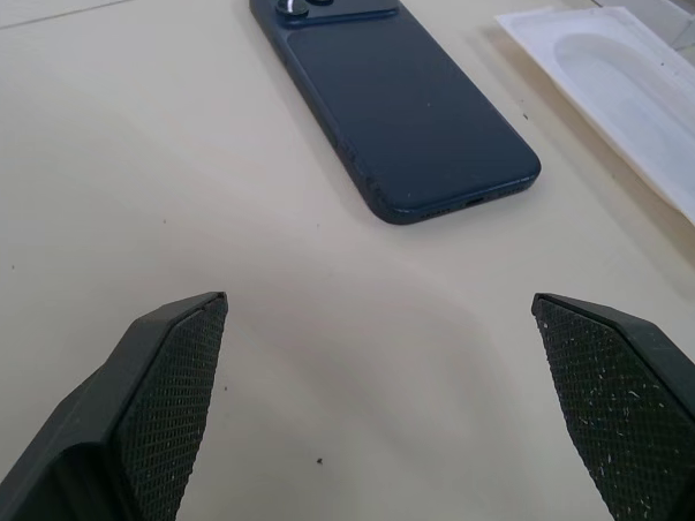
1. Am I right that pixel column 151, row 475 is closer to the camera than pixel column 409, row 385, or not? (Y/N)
Y.
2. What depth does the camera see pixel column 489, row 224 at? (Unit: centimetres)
16.7
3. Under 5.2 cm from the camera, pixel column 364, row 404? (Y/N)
N.
